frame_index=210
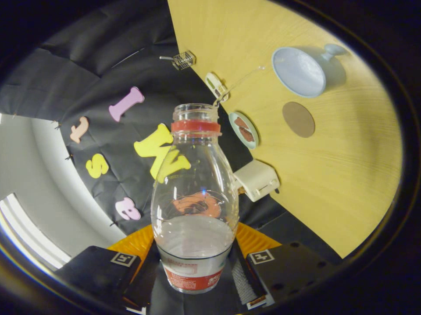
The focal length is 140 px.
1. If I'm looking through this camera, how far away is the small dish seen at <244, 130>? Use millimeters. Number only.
607
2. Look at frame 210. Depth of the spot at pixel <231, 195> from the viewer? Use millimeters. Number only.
84
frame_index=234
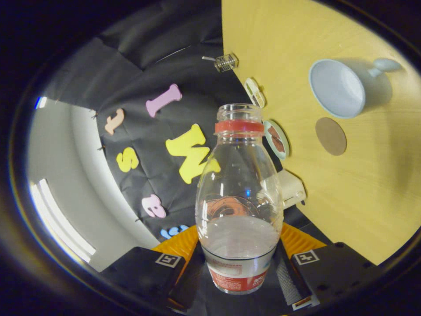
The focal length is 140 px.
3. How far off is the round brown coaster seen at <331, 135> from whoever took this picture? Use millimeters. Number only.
217
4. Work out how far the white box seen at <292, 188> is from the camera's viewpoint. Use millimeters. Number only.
483
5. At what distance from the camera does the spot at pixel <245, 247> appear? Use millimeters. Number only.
69
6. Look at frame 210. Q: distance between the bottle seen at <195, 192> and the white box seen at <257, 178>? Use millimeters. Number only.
521
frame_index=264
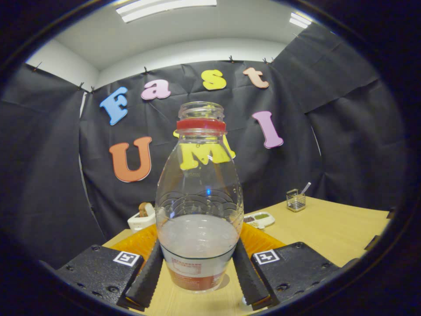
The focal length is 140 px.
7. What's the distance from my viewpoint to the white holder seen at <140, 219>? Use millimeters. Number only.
469
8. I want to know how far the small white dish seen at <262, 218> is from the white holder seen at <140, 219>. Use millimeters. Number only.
516
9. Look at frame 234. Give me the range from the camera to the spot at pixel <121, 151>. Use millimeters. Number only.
1082
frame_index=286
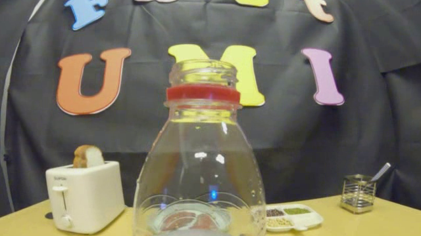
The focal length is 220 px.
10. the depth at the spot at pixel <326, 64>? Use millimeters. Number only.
838
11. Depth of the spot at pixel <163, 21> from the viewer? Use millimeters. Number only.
818
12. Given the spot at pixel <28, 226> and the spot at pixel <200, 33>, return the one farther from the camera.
spot at pixel <200, 33>
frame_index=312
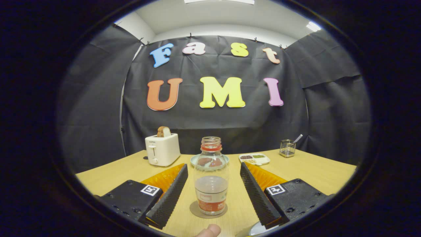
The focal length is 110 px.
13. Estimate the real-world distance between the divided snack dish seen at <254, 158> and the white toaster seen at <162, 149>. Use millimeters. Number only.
459
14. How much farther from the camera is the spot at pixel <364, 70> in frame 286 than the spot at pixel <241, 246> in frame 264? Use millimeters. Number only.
785
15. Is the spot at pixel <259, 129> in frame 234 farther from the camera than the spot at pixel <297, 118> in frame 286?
no
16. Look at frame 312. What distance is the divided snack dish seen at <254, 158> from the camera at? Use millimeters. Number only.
513
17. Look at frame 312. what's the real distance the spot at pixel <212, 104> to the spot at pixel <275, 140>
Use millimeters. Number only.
599
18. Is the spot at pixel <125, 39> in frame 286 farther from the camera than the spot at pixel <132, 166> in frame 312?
yes
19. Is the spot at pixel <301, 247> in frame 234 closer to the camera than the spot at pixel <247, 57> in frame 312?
yes
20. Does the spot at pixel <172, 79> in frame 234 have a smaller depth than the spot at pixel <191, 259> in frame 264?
no
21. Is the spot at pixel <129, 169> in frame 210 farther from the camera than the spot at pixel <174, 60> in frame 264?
no
